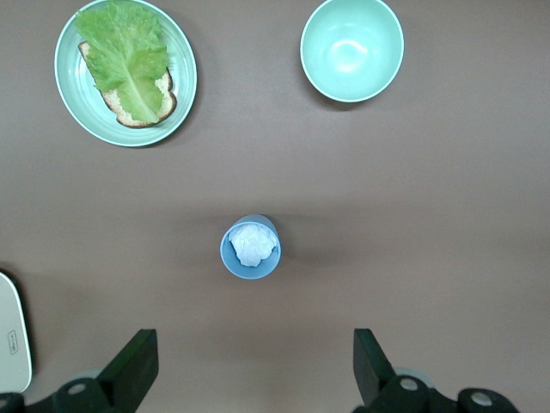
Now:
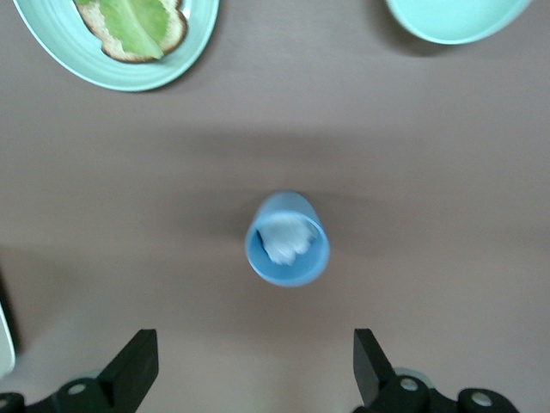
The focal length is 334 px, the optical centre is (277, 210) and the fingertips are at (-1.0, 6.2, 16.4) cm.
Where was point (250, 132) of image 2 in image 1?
[224, 172]
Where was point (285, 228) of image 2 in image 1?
[251, 236]
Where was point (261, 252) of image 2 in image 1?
[234, 258]
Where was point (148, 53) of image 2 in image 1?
[149, 120]
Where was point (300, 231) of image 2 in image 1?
[262, 238]
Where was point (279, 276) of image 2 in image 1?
[249, 275]
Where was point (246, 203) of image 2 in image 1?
[223, 225]
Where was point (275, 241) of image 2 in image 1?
[243, 248]
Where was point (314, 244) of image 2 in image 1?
[274, 250]
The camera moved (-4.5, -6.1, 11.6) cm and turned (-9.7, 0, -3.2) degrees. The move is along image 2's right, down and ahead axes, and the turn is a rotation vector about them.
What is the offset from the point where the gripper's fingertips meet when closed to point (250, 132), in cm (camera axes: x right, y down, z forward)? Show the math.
Match in image 1: (224, 172)
Lens distortion: small
Corrected for the turn = (224, 172) rotated by (9.7, 0, 3.2) degrees = (226, 110)
Shift in x = 226 − 250 = -24 px
Pixels from centre = 226 − 277 = -51 px
Depth = (focal length × move right − pixels from centre × move ahead) ÷ shift = (334 × (-4.5) − (-51) × 11.6) ÷ (-24) = (-1503 − (-591.6)) ÷ (-24) = -911.4 ÷ (-24) = 38.0 cm
Right of the camera = (x − centre x) × depth ÷ focal length = (250 − 277) × 38.0 ÷ 334 = -3.1 cm
Down from the camera = (y − centre y) × depth ÷ focal length = (132 − 210) × 38.0 ÷ 334 = -8.9 cm
Offset = (right, down, depth) − fingertips = (-3.1, -8.9, 38.0) − (-1.0, 6.2, 16.4) = (-2.1, -15.1, 21.6) cm
Between the fingers? no
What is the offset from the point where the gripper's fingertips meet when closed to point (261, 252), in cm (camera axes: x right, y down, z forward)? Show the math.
Match in image 1: (234, 258)
Lens distortion: small
Corrected for the turn = (234, 258) rotated by (9.7, 0, 3.2) degrees = (233, 199)
Shift in y = 199 − 252 = -53 px
Pixels from centre = 199 − 210 = -11 px
Depth = (focal length × move down − pixels from centre × move ahead) ÷ shift = (334 × (-6.1) − (-11) × 11.6) ÷ (-53) = (-2037.4 − (-127.6)) ÷ (-53) = -1909.8 ÷ (-53) = 36.0 cm
Right of the camera = (x − centre x) × depth ÷ focal length = (261 − 277) × 36.0 ÷ 334 = -1.7 cm
Down from the camera = (y − centre y) × depth ÷ focal length = (252 − 210) × 36.0 ÷ 334 = 4.5 cm
Offset = (right, down, depth) − fingertips = (-1.7, 4.5, 36.0) − (-1.0, 6.2, 16.4) = (-0.7, -1.7, 19.6) cm
Between the fingers? no
